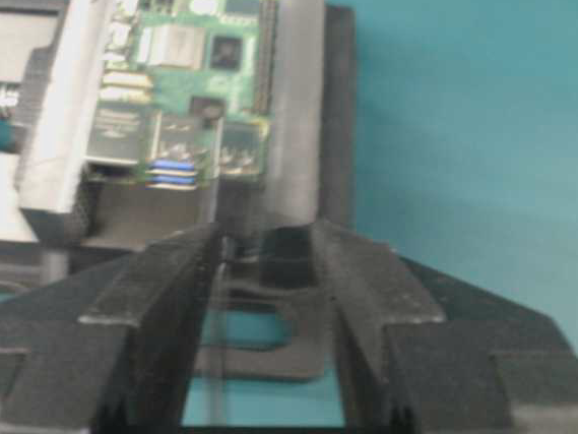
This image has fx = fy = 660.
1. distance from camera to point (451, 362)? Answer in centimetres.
8.0 centimetres
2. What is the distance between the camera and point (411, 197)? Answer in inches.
11.3 inches
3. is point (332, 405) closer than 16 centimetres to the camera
no
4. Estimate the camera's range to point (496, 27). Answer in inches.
13.3 inches
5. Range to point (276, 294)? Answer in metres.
0.246 metres
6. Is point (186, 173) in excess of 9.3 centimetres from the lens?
yes
